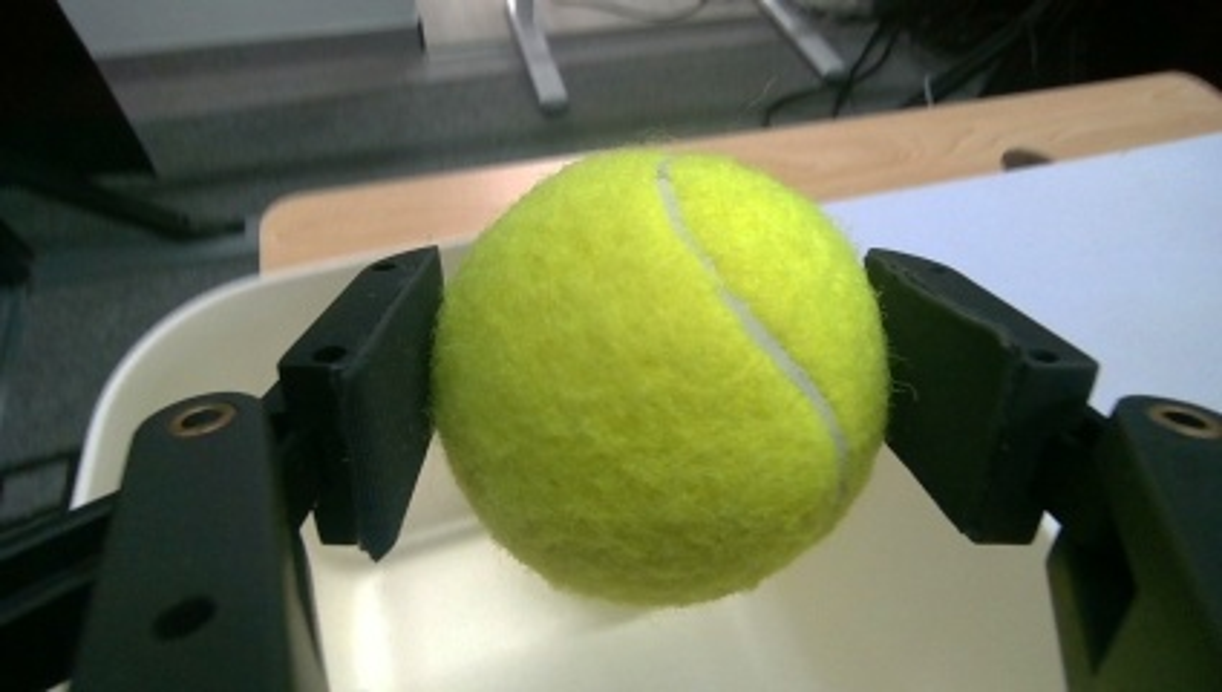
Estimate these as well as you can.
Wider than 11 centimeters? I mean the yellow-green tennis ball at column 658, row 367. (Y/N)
N
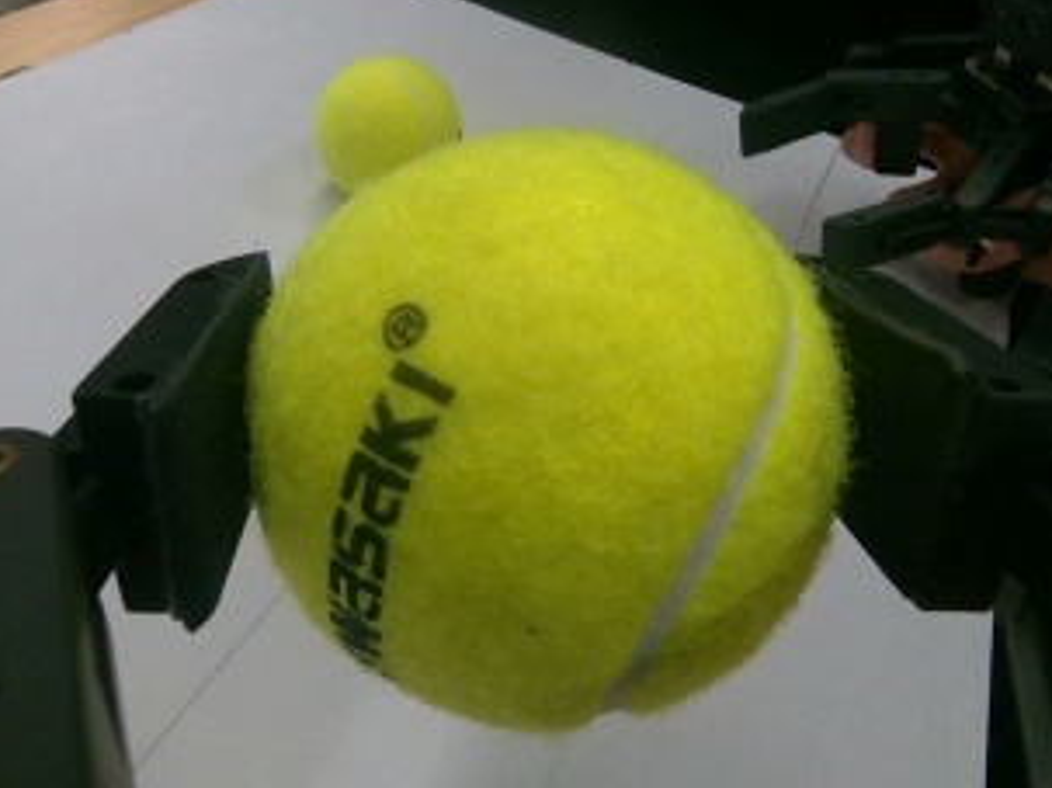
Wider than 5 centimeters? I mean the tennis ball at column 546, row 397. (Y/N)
Y
